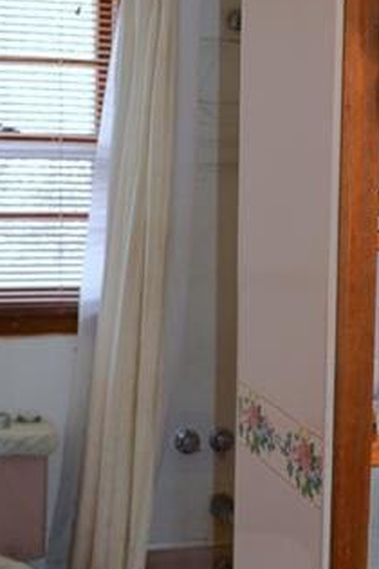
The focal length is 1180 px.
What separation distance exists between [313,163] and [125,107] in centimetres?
148

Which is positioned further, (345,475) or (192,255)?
(192,255)

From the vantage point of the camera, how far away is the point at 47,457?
3.35m

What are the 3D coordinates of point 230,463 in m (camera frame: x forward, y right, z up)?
(3.46, 0.12, -0.52)

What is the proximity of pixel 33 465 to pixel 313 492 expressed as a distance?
1720 millimetres

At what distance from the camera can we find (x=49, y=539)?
356cm

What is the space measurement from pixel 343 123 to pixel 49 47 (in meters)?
2.04

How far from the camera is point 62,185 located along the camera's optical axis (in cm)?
352

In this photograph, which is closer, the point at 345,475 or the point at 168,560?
the point at 345,475

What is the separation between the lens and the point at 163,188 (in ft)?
9.88

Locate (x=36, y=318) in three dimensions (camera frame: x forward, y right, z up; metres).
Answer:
(3.49, -0.44, -0.10)

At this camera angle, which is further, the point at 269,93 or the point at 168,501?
the point at 168,501

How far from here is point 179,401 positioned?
350 cm

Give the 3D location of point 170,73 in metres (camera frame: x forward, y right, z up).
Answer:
(3.01, -0.05, 0.53)

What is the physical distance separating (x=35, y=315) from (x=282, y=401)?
179 centimetres

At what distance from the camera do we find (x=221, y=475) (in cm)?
351

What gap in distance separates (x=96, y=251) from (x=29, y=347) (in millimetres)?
446

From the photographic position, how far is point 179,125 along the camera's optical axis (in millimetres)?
3427

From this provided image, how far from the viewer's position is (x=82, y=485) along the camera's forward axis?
3.19m

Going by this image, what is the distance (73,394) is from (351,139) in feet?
6.63

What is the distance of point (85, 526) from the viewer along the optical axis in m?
3.19
